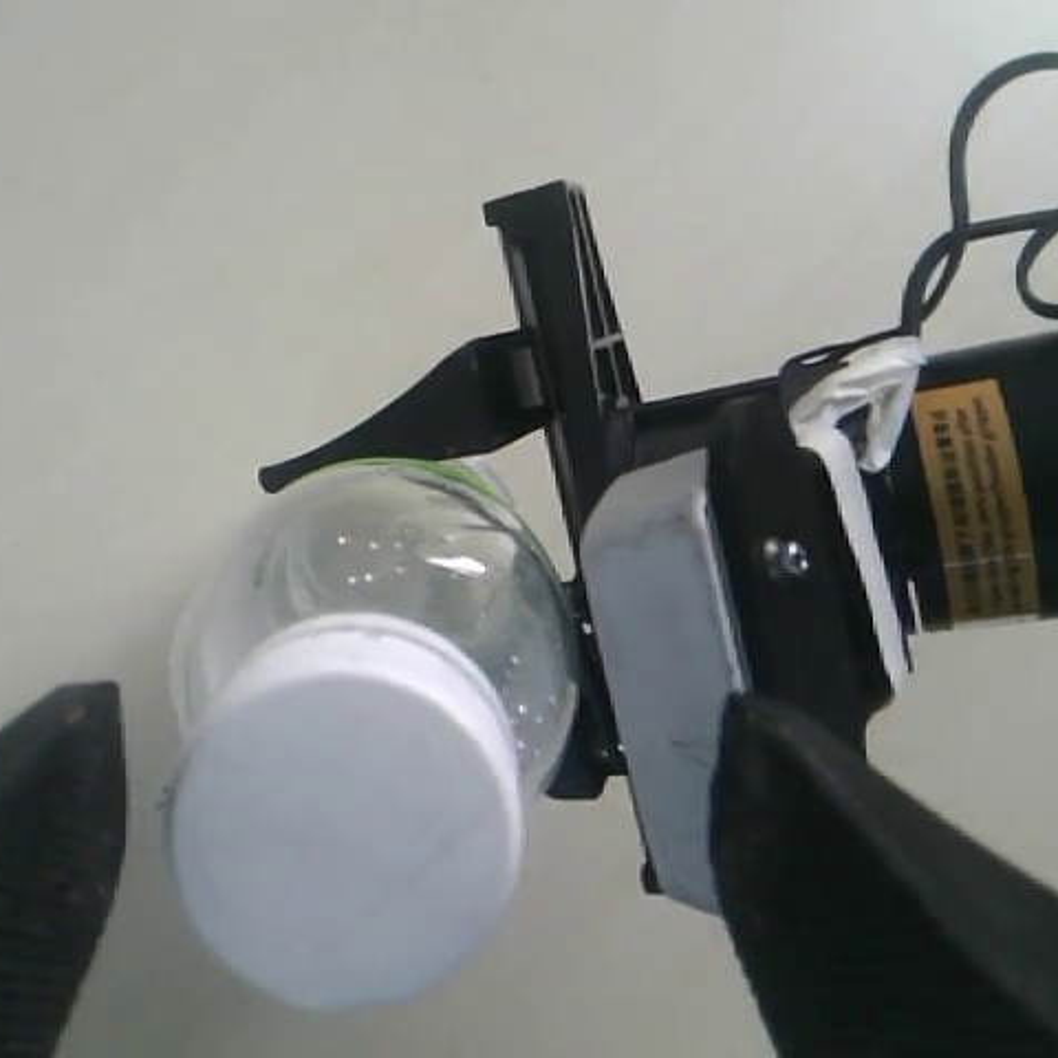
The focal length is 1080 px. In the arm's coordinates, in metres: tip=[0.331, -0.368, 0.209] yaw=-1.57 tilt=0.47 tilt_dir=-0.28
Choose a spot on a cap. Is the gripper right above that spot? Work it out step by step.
Cap: at (344, 805)
Going straight down, the gripper lands at: (430, 761)
Offset right in the image ≈ -0.009 m
Offset up in the image ≈ -0.005 m
Image right, in the arm's axes = (cos(yaw), sin(yaw)) = (cos(-1.57), sin(-1.57)) = (0.001, -1.000)
Image up, in the arm's axes = (-sin(yaw), cos(yaw)) = (1.000, 0.001)
Move = offset right × image right + offset up × image up = -0.009 × (0.001, -1.000) + (-0.005) × (1.000, 0.001) = (-0.005, 0.009) m
New position = tip + move = (0.331, -0.368) + (-0.005, 0.009) = (0.326, -0.359) m
Length of the move = √((-0.005)² + 0.009²) = 0.010 m
Lined up (within 0.02 m)? 0.010 < 0.02, so yes
